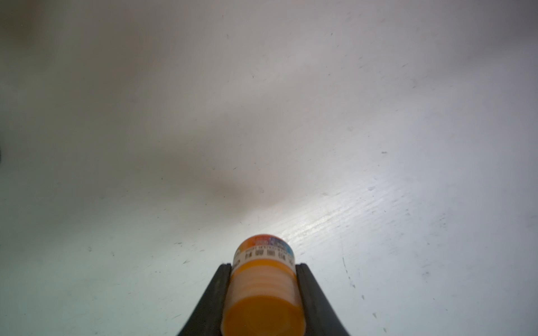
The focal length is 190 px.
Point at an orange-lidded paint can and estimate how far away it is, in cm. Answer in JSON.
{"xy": [262, 303], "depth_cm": 6.6}
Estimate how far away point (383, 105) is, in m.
0.131
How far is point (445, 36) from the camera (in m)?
0.123
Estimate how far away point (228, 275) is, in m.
0.084
